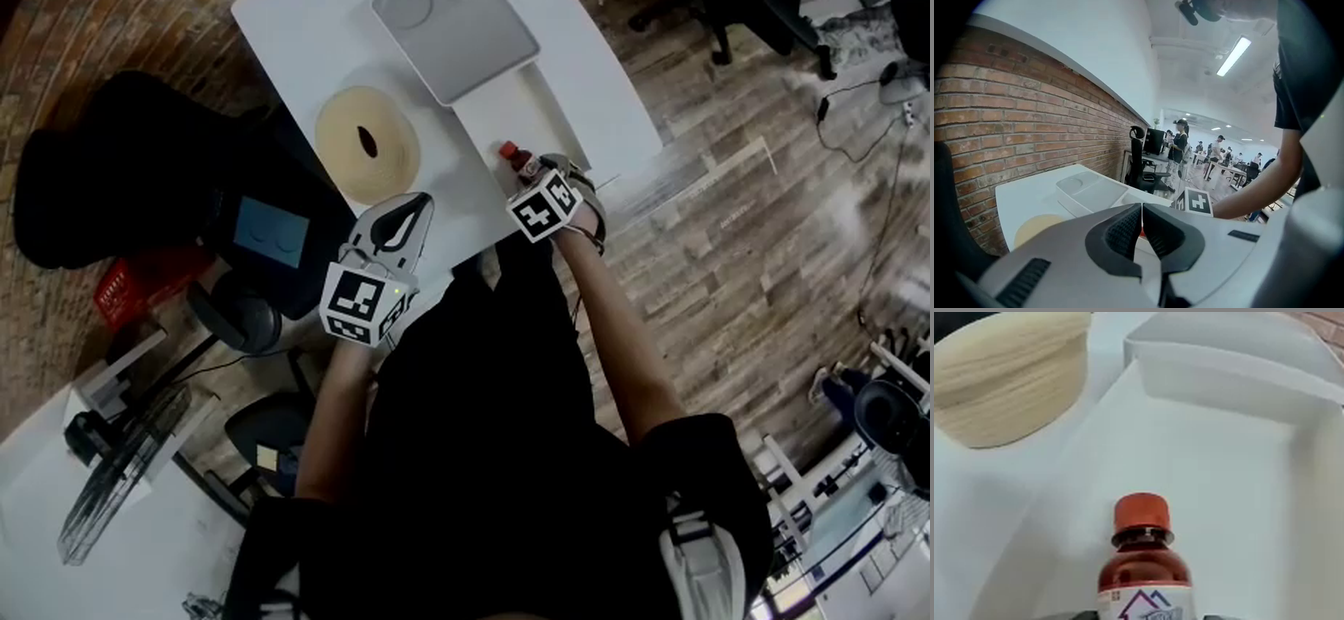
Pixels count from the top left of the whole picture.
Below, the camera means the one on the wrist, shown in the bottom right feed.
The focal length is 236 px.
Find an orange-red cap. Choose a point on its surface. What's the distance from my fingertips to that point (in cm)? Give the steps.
Where the fingertips would meet: pixel (1134, 614), depth ≈ 10.7 cm
Orange-red cap: pixel (1142, 513), depth ≈ 10.8 cm
Forward = object depth − fingertip depth = 10.8 − 10.7 = 0.1 cm
Right of the fingertips ≈ 0.4 cm
Down from the fingertips ≈ -4.8 cm
Total distance = √(forward² + right² + down²) = √(0.1² + 0.4² + (-4.8)²) = 4.8 cm
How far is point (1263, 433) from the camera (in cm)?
19.6
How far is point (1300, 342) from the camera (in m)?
0.20
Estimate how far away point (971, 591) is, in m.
0.14
